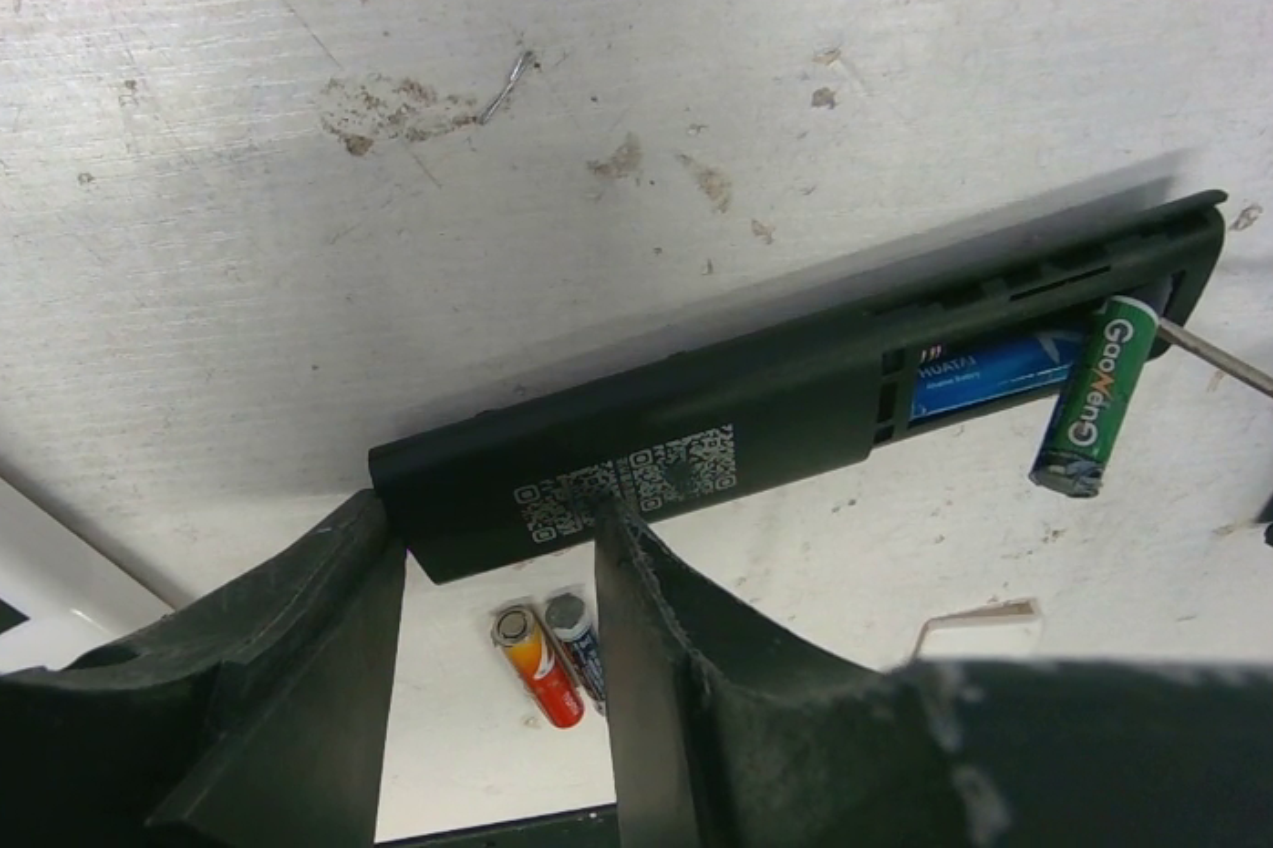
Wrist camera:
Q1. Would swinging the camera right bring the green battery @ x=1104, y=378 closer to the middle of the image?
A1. yes

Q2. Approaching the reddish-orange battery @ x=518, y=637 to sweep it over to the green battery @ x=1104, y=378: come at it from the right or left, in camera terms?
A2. left

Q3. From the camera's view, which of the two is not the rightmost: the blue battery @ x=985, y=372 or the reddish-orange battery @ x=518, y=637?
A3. the reddish-orange battery

